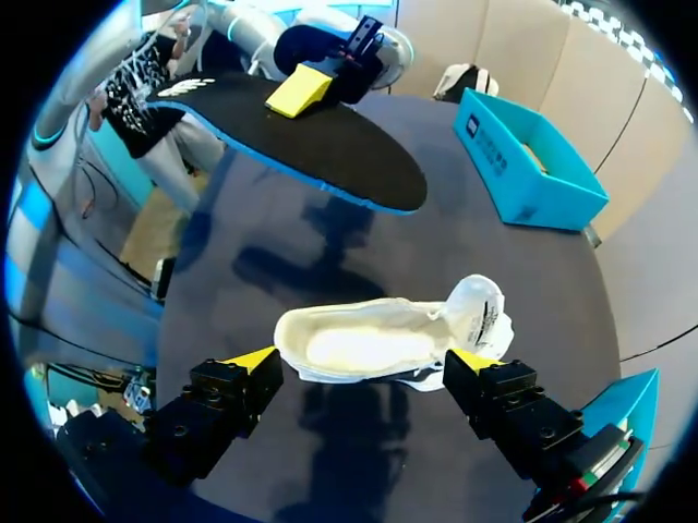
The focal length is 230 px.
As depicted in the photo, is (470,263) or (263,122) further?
(470,263)

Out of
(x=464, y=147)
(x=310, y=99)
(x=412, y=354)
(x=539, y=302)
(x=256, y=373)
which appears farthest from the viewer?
(x=464, y=147)

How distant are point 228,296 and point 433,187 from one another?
0.418 m

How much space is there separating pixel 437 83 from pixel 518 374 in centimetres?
211.2

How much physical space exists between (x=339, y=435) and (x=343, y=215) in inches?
13.27

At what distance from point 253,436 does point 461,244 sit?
1.434ft

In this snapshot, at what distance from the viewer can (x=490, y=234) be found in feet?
1.236

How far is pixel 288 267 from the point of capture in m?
0.335

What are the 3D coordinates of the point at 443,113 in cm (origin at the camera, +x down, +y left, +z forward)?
(-50.7, -25.9, 59.8)

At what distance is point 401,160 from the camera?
0.466ft

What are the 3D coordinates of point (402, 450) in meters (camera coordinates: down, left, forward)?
(0.236, -0.050, 0.225)

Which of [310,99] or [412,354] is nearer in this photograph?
[310,99]

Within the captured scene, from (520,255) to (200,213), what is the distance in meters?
0.647

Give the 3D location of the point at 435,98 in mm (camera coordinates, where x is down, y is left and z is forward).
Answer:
(-1241, -521, 1285)

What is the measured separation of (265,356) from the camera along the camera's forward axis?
9.5 cm

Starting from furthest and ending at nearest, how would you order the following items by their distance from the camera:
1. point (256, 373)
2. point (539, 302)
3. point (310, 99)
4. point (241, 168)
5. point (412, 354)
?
point (241, 168), point (539, 302), point (412, 354), point (310, 99), point (256, 373)

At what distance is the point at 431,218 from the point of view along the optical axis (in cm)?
38.7

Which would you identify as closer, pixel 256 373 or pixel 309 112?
pixel 256 373

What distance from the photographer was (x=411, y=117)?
567 millimetres

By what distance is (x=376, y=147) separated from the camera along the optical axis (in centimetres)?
13.4

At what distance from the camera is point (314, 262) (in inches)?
13.43

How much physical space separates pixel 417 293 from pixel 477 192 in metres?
0.275

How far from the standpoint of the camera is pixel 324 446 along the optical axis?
22.5 cm
